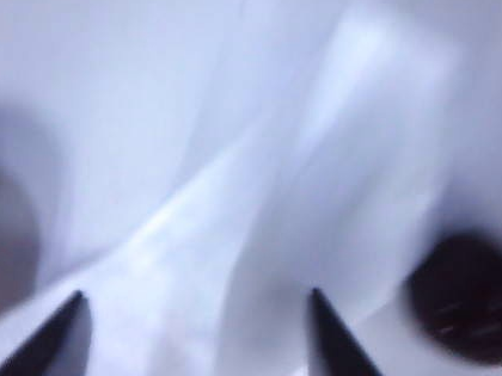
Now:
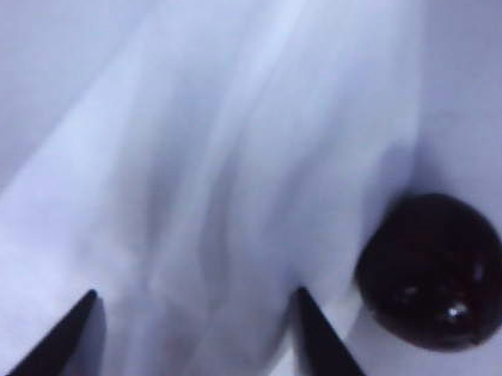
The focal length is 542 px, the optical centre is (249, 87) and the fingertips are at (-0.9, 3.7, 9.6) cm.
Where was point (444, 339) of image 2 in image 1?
[474, 353]
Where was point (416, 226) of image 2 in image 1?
[452, 256]
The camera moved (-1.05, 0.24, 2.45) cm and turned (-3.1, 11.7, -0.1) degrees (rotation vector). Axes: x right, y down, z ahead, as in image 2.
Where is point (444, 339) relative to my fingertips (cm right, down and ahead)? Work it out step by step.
In image 1: (474, 353)
Lens distortion: small
Without the rotation = (474, 353) rotated by (3.1, -11.7, 0.1) degrees = (349, 303)
Parallax in x = 349 - 444 = -95 px
Pixels from centre = 349 - 249 = 100 px
Depth = (focal length * move right - pixels from centre * move ahead) / parallax = (542 * (-1.05) - 100 * 2.45) / (-95) = (-569.1 - 245) / (-95) = -814.1 / (-95) = 8.6 cm
Right of the camera = (x - centre x) * depth / focal length = (444 - 249) * 8.6 / 542 = 3.1 cm
Down from the camera = (y - centre y) * depth / focal length = (339 - 87) * 8.6 / 542 = 4.0 cm
Offset = (right, down, depth) - fingertips = (3.1, 4.0, 8.6) - (-0.9, 3.7, 9.6) = (4.0, 0.3, -1.0) cm
Is that point where the fingertips would close? maybe
